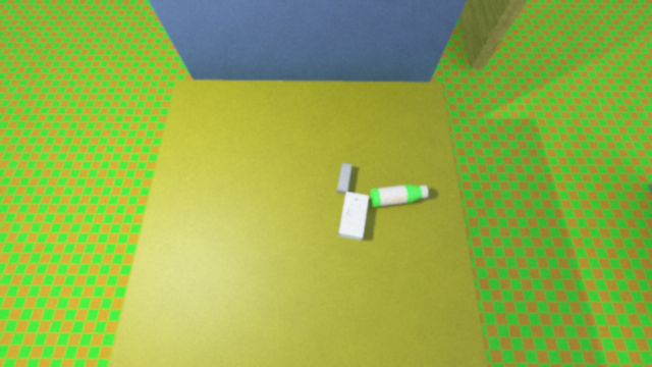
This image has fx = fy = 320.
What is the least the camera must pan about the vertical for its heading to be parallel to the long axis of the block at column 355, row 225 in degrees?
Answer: 10
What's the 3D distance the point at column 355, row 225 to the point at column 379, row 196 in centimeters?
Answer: 9
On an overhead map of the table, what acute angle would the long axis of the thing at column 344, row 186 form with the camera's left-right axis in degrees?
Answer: 80
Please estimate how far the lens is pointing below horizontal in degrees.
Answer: 68
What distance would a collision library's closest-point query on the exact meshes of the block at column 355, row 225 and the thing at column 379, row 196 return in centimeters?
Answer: 1
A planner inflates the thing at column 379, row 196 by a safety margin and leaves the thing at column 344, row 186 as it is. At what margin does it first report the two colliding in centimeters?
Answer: 6
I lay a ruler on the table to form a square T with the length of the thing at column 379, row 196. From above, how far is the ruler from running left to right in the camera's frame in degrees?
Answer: 82
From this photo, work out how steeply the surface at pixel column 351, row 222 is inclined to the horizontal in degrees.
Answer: 1
